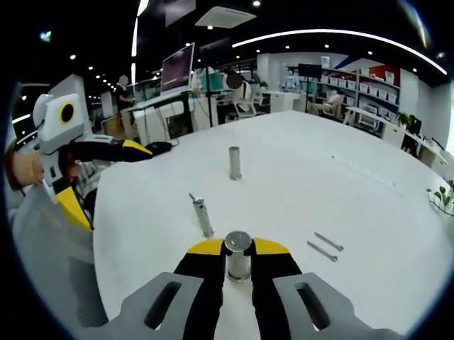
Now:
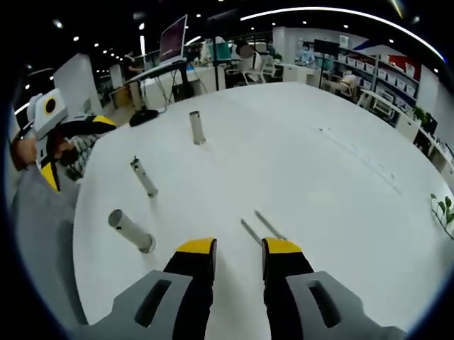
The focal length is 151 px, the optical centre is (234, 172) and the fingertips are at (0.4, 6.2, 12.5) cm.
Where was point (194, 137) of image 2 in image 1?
[230, 172]
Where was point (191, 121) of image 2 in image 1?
[230, 156]
